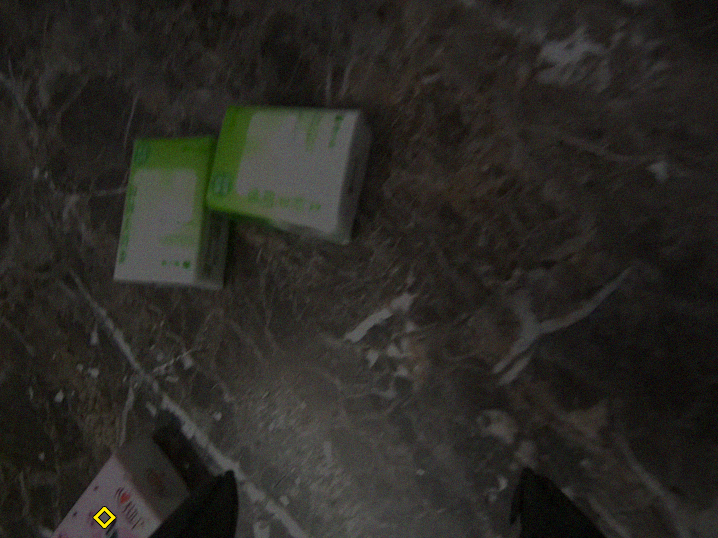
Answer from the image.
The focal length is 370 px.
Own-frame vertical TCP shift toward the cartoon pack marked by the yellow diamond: down
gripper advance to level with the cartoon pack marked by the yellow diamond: 5.0 cm
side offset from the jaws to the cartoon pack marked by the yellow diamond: 13.2 cm to the left
